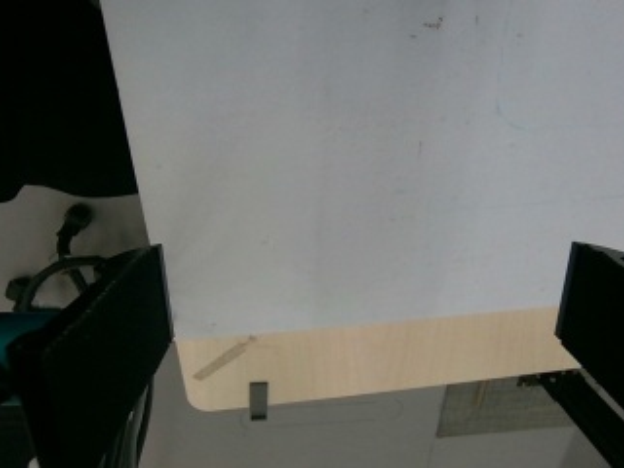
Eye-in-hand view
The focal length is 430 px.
[INFO] point <363, 41> depth from viewpoint: 318mm
[INFO] dist point <509, 344> to point <408, 305>: 158mm
[INFO] depth to the pale wooden table @ <373, 365>: 481mm
